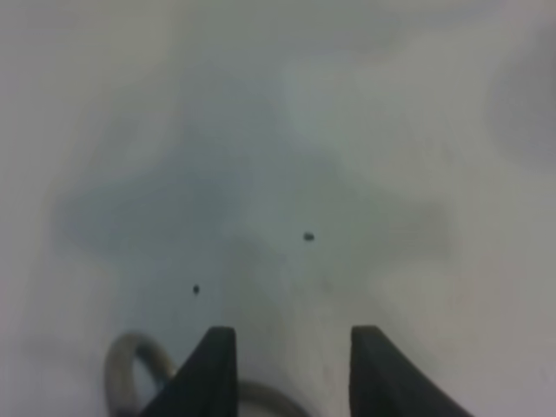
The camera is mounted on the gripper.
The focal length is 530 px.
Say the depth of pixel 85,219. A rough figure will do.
284 mm

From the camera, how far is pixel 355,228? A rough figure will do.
264 mm

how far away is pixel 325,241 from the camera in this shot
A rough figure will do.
265 mm

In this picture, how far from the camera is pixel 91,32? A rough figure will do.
299 mm

